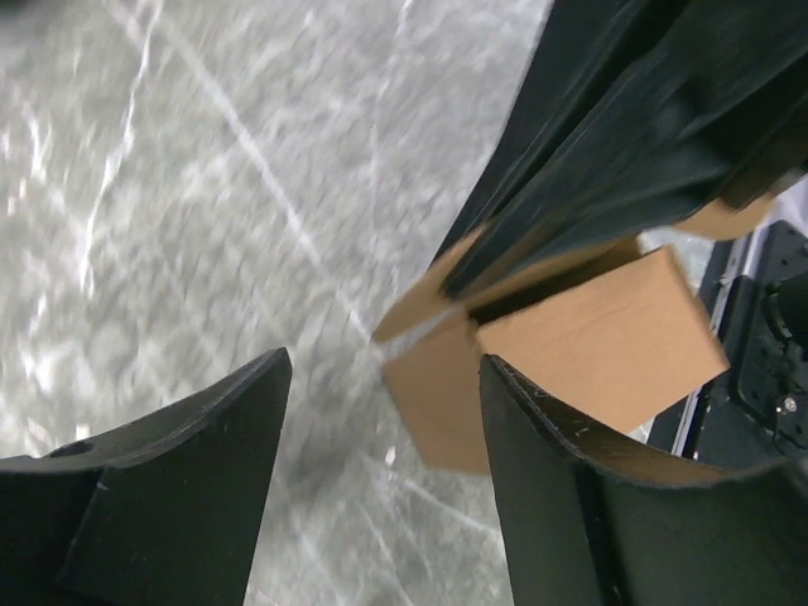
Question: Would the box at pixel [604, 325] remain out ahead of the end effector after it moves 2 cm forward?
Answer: Yes

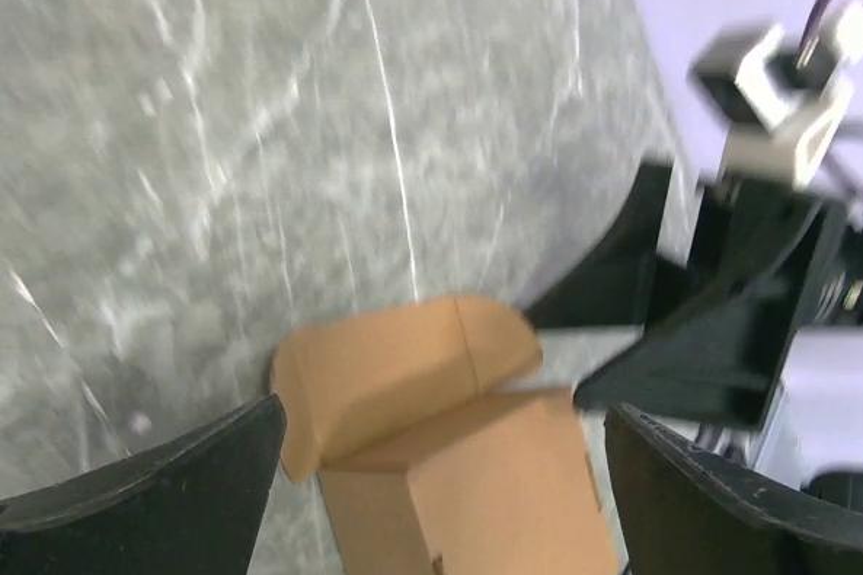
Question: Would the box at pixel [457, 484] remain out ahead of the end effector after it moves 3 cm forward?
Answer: No

